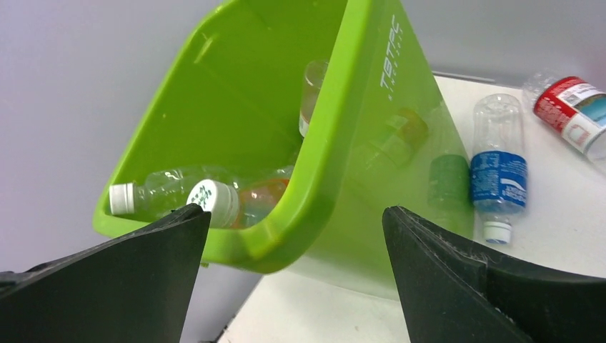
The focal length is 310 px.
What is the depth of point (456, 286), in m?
0.081
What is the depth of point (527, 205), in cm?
40.9
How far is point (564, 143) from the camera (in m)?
0.413
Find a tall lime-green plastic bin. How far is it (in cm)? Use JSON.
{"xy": [381, 158], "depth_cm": 21.0}
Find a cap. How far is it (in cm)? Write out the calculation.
Pixel: (213, 194)
Opposite edges: (198, 183), (236, 219)
Size in pixels = sqrt((236 - 198)^2 + (219 - 183)^2) = 52 px
Actual size ≈ 3.3 cm
Distance = focal length * actual size / size in pixels = 310 * 3.3 / 52 = 19.7 cm
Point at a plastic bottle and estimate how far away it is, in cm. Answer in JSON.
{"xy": [499, 171], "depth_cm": 39.5}
